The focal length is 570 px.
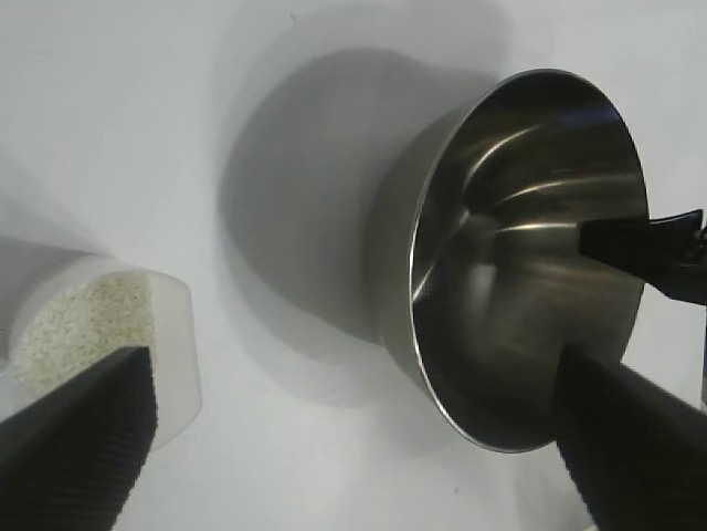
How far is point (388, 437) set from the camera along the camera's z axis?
0.403 metres

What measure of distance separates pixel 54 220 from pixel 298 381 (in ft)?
0.537

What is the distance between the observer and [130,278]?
0.829 ft

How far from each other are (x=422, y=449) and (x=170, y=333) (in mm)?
237

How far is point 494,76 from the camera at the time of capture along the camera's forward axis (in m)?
0.409

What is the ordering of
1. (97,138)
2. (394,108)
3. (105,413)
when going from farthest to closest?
(394,108), (97,138), (105,413)

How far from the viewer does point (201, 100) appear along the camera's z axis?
301 millimetres

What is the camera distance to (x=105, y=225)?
279mm

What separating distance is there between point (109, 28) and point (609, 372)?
26.7cm

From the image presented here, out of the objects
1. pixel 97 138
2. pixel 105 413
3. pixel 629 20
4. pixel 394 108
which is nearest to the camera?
pixel 105 413

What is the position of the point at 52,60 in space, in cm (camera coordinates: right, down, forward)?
(-13.9, -8.7, 26.0)

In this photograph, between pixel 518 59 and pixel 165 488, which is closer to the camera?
pixel 165 488

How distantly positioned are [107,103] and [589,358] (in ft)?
0.826

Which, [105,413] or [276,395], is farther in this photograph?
[276,395]

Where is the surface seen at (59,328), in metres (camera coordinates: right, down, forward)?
(-0.125, 0.032, 0.240)

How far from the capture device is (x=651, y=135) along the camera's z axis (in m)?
0.532

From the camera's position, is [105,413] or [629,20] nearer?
[105,413]

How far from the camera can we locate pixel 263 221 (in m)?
0.327

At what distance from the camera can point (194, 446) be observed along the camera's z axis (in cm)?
32.0

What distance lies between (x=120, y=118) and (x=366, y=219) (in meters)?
0.154

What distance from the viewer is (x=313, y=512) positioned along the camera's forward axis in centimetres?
37.1

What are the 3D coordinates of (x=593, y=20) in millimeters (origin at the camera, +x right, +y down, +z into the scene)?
(187, -185, 459)

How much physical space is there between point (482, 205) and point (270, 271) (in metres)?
0.150
